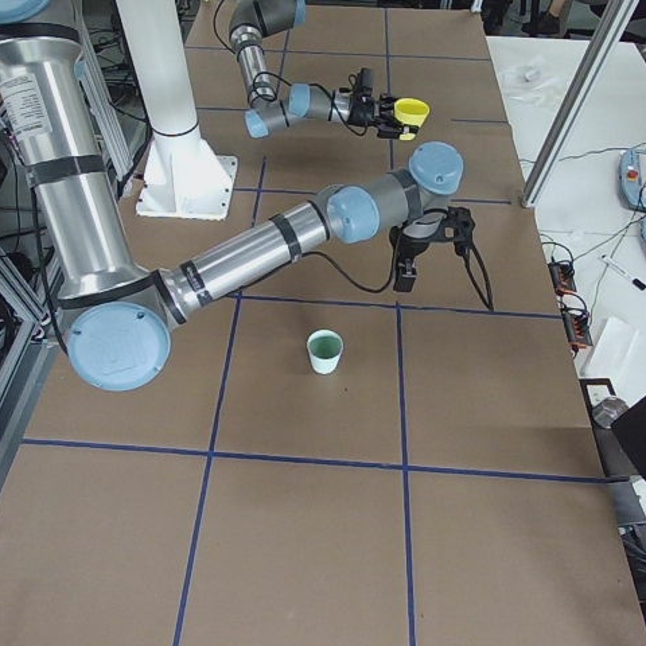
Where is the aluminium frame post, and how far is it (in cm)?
(613, 22), 101.5 cm
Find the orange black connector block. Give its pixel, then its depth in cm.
(575, 312), 129.5 cm
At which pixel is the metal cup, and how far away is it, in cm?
(608, 408), 109.8 cm
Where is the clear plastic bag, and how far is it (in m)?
(526, 80), 1.960 m
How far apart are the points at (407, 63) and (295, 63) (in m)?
0.426
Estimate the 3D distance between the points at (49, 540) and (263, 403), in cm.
47.7
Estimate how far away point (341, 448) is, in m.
1.030
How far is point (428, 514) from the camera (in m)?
0.955
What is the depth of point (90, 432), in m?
1.049
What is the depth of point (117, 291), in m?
0.596
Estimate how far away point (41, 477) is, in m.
0.998
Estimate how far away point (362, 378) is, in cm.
112.2
